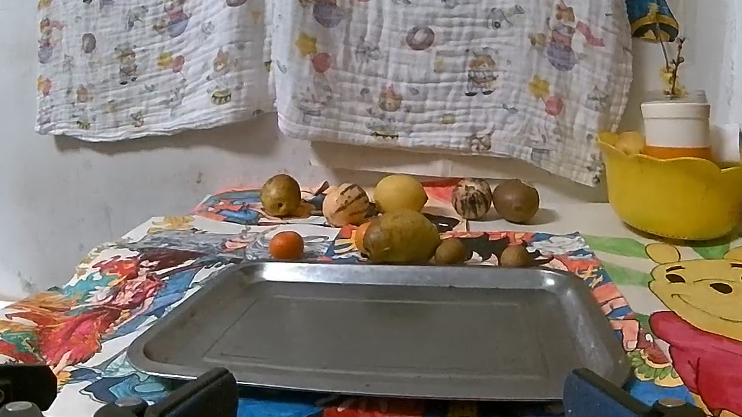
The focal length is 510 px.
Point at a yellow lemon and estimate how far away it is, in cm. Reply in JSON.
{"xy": [400, 193], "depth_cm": 59.2}
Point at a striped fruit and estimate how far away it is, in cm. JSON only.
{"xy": [346, 205], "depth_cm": 56.3}
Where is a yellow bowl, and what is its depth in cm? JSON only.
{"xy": [680, 191], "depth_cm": 45.9}
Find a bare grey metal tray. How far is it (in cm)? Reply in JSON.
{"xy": [388, 326], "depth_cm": 36.0}
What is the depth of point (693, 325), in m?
0.331
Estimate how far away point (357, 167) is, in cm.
68.5
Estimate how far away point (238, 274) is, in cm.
43.2
